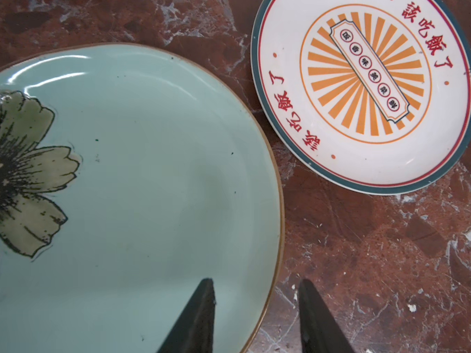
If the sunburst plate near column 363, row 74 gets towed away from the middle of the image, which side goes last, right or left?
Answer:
left
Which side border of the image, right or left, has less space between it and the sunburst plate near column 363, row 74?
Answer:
right
